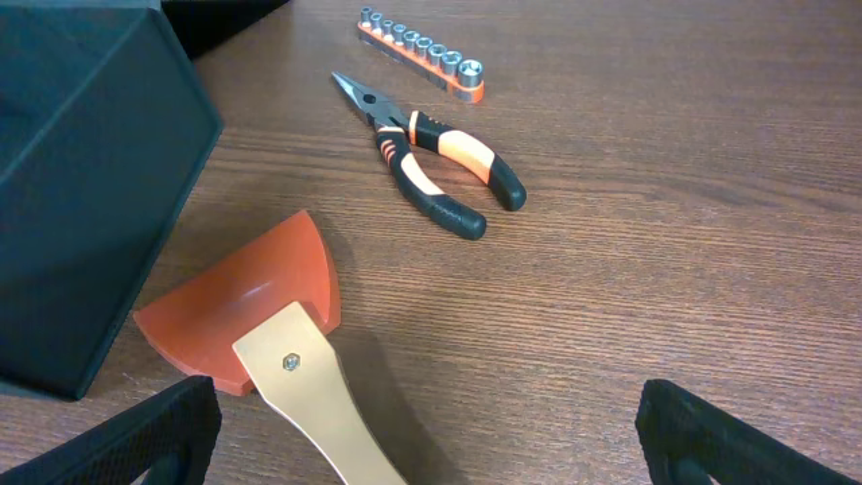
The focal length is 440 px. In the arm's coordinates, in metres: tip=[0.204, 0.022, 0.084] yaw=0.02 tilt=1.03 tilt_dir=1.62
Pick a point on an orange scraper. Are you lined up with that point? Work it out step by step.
Orange scraper: at (237, 328)
Spot straight below the gripper: (436, 463)
Error right in the image ≈ -0.092 m
Error up in the image ≈ 0.054 m
Image right, in the arm's axes = (cos(yaw), sin(yaw)) = (cos(0.02), sin(0.02)) = (1.000, 0.020)
Image up, in the arm's axes = (-sin(yaw), cos(yaw)) = (-0.020, 1.000)
Move = error right × image right + error up × image up = -0.092 × (1.000, 0.020) + 0.054 × (-0.020, 1.000) = (-0.093, 0.052) m
New position = tip + move = (0.204, 0.022) + (-0.093, 0.052) = (0.111, 0.074) m
Length of the move = √((-0.093)² + 0.052²) = 0.107 m
Lined up (within 0.02 m)? 0.107 ≥ 0.02, so no
